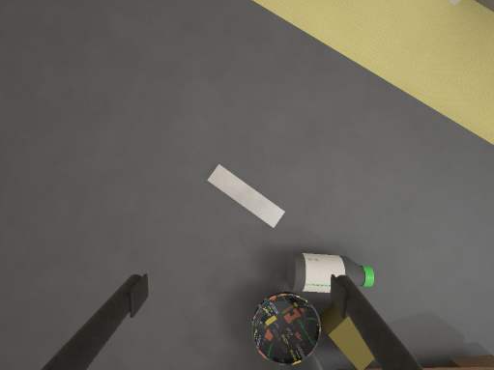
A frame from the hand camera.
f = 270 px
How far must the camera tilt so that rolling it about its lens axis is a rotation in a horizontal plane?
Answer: 4 degrees
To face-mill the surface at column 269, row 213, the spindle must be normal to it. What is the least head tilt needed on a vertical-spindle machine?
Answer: 0 degrees
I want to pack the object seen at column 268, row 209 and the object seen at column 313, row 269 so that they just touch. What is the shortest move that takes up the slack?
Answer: 46 millimetres
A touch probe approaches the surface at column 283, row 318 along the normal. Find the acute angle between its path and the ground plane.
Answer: 90 degrees
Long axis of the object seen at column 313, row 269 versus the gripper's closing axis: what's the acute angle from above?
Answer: 4 degrees
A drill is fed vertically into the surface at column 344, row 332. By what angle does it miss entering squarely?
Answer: 0 degrees
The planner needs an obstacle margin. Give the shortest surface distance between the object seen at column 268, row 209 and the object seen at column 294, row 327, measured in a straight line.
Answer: 95 millimetres
